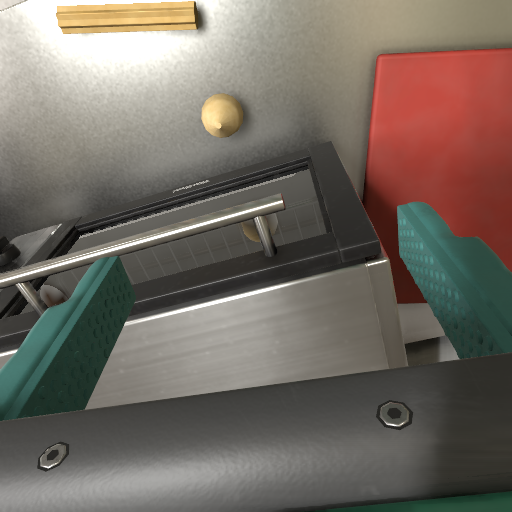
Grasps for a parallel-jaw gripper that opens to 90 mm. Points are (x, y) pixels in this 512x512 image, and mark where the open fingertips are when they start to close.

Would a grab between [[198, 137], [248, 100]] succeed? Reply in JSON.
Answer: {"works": true}

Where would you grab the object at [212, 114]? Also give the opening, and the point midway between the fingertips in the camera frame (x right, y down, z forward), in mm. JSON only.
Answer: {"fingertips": [[197, 137], [247, 96]], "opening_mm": 72, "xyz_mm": [-38, -153, 457]}

